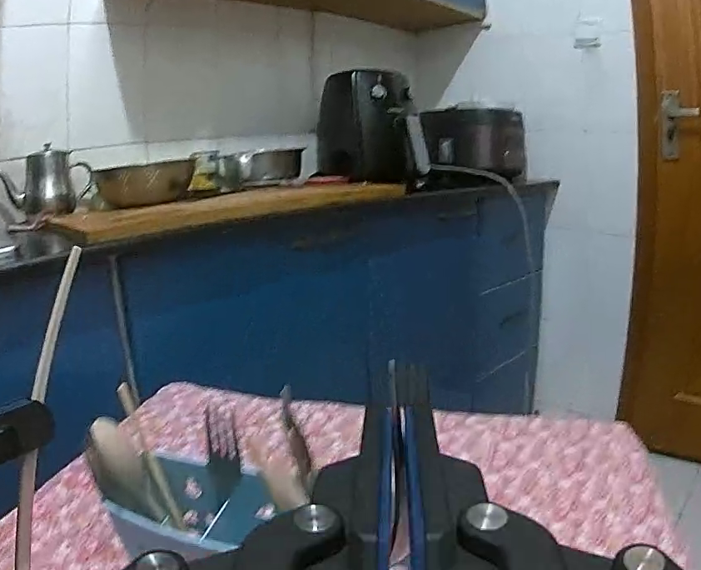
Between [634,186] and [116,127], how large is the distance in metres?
1.357

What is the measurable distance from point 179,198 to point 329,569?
35.90 inches

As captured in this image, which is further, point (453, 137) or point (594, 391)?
point (594, 391)

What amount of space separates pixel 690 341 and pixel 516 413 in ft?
1.935

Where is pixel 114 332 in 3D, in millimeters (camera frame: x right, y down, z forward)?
(-326, 63, 649)

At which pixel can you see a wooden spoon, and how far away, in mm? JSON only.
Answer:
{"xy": [111, 457], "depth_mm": 273}

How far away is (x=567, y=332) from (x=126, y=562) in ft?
4.763

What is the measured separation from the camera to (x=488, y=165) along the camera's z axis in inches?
52.57

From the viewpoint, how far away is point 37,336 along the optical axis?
1.871 ft

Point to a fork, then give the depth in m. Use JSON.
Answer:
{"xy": [222, 436], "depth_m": 0.284}

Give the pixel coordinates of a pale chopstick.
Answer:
(45, 369)

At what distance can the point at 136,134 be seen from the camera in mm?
1098

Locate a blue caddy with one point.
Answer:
(174, 523)

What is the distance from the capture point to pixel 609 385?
4.678ft

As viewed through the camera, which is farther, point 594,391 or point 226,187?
point 594,391

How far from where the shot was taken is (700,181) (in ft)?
3.520

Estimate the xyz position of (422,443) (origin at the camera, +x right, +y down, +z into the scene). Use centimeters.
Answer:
(1.4, 3.3, 10.1)

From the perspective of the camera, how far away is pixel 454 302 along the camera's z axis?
46.72 inches

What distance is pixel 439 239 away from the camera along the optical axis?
3.644 feet

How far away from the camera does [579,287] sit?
1.445 meters

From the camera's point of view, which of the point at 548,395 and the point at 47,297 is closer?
the point at 47,297
